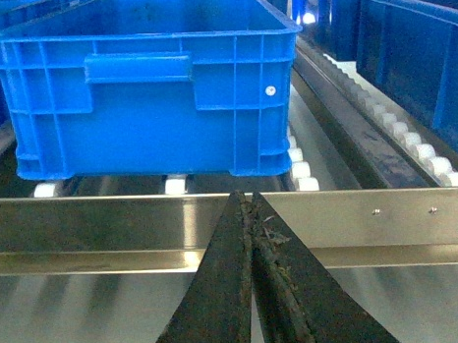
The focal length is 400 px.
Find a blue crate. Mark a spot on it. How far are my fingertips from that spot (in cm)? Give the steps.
Where the fingertips would meet: at (239, 209), depth ≈ 10.1 cm
Blue crate: at (141, 85), depth ≈ 39.7 cm
Forward = object depth − fingertip depth = 39.7 − 10.1 = 29.6 cm
Right of the fingertips ≈ -7.3 cm
Down from the fingertips ≈ -5.8 cm
Total distance = √(forward² + right² + down²) = √(29.6² + (-7.3)² + (-5.8)²) = 31.0 cm
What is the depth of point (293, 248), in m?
0.08
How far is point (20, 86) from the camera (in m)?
0.40
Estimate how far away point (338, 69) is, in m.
0.85
